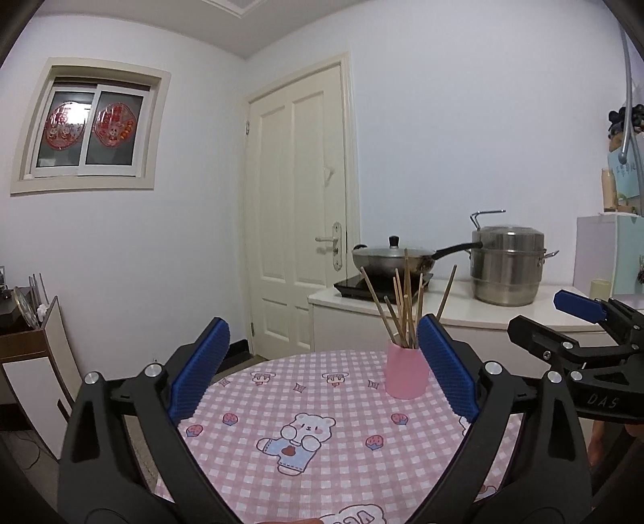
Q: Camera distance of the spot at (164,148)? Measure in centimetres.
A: 128.2
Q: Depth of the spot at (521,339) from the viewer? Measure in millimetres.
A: 107
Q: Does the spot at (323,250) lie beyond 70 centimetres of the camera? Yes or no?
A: Yes.
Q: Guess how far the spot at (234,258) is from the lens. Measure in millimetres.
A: 1795
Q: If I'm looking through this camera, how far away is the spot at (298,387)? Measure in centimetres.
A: 42.9
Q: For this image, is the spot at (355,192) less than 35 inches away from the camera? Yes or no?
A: No.
